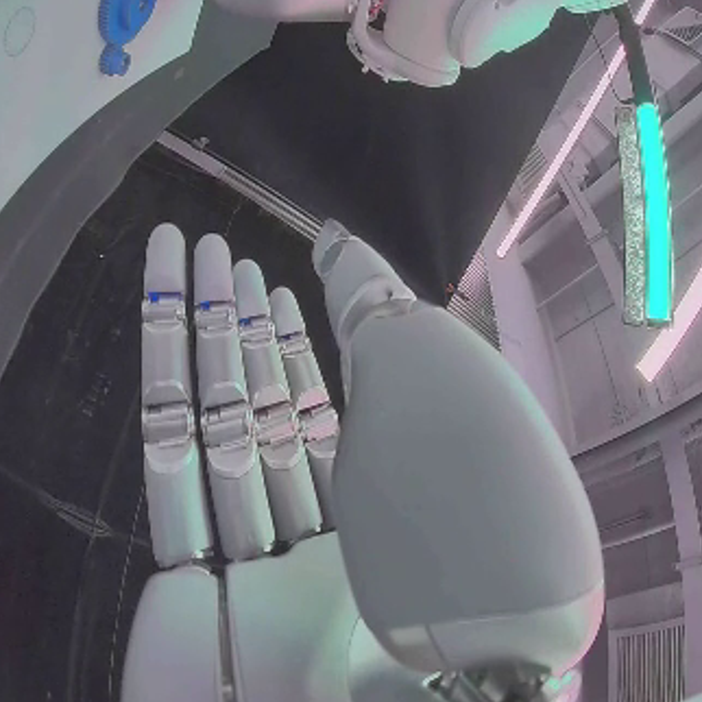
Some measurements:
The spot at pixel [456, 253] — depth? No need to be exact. approximately 137 centimeters
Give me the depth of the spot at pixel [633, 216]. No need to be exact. approximately 35 centimeters
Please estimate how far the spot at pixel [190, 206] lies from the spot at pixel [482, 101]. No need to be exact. approximately 115 centimeters
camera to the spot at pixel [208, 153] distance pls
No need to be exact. approximately 88 centimeters
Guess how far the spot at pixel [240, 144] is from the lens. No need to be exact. approximately 88 centimeters
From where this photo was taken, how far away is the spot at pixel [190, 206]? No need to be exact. approximately 86 centimeters
